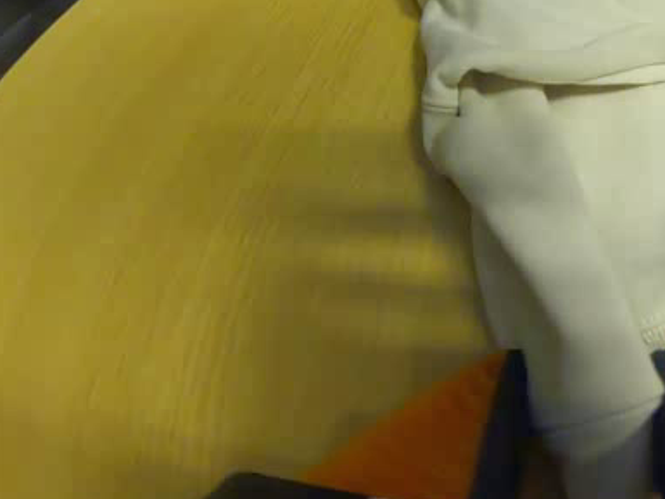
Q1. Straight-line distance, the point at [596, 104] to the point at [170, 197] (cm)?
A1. 18.4cm

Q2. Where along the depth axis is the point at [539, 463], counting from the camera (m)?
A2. 0.130m

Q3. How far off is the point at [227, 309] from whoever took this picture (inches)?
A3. 7.7in

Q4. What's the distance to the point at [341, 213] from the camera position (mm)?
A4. 201mm

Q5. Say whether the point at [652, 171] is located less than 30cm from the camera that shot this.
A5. Yes

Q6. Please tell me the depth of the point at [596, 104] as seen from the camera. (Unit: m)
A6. 0.177m

